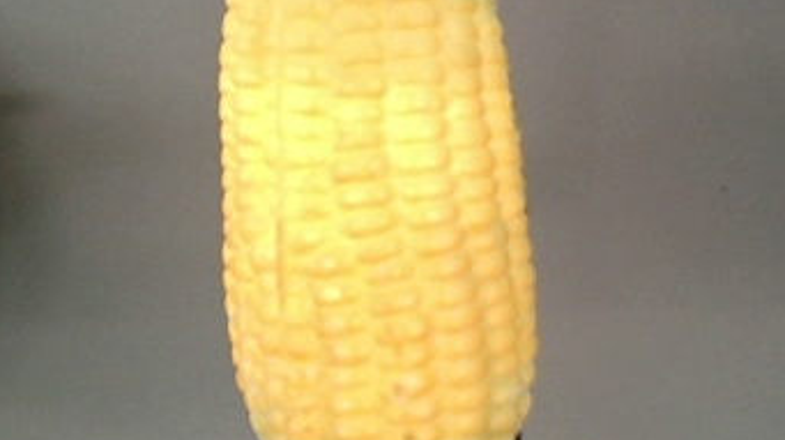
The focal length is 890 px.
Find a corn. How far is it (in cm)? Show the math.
Pixel: (378, 277)
Edge pixels: (228, 315), (532, 302)
Span in the image = sqrt((532 - 228)**2 + (315 - 302)**2) = 304 px
Real span ~ 4.3 cm
Depth = focal length * real span / span in the image = 890 * 4.3 / 304 = 12.6 cm
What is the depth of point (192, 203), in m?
0.43
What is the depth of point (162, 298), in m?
0.45
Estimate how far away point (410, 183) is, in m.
0.12
